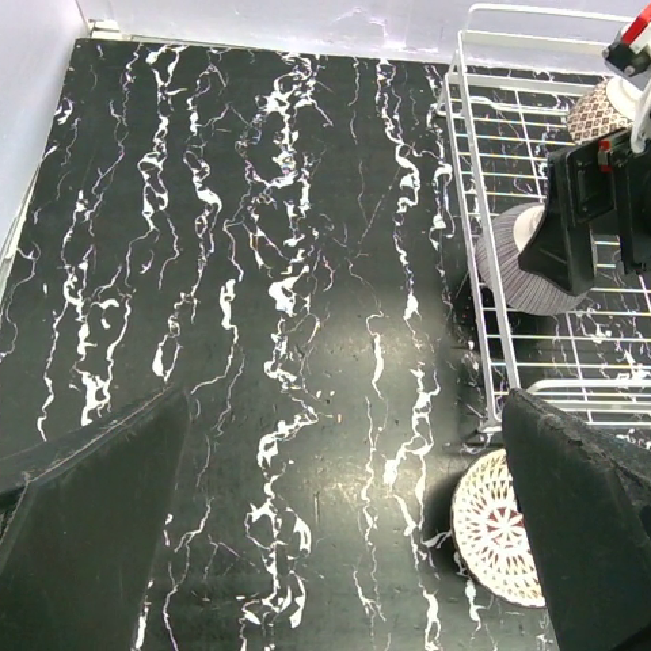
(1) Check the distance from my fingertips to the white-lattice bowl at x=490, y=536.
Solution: approximately 13.1 inches
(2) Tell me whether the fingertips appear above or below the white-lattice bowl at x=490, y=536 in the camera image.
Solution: above
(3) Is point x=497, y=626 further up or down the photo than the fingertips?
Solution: down
